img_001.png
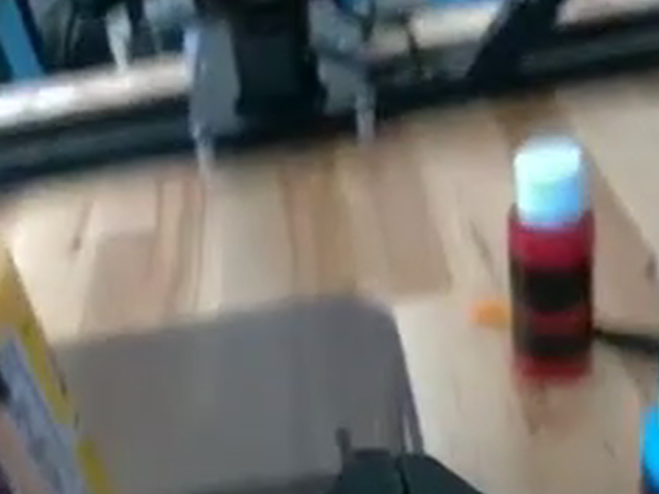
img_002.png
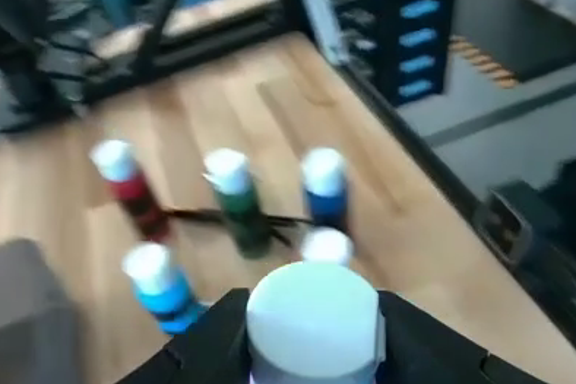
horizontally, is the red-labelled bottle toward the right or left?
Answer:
Left
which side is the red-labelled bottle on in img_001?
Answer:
Right
